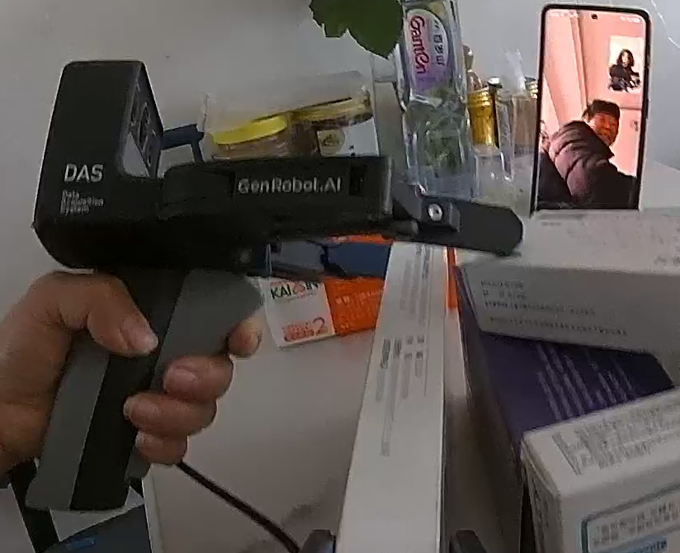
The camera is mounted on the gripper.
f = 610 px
The point at [49, 445] is less than 5 in from camera, true?
a. Yes
b. No
Answer: b. No
Estimate how far from the lens the point at [519, 111] is.
a. 56 in
b. 36 in
c. 23 in
Answer: c. 23 in
the depth at the point at [189, 2]?
a. 10 in
b. 23 in
c. 7 in
d. 15 in
Answer: b. 23 in
I'm trying to figure out if the point at [596, 46] or the point at [606, 538] is closer to the camera. Which?
a. the point at [606, 538]
b. the point at [596, 46]
Answer: a. the point at [606, 538]
From where this photo was taken, how far away is the point at [53, 41]?
a. 41 in
b. 22 in
c. 12 in
Answer: b. 22 in
how far between the point at [189, 2] and the point at [53, 41]
a. 3 in
b. 6 in
c. 10 in
Answer: b. 6 in
distance camera the point at [134, 455]
a. 27 in
b. 16 in
c. 5 in
d. 9 in
Answer: d. 9 in
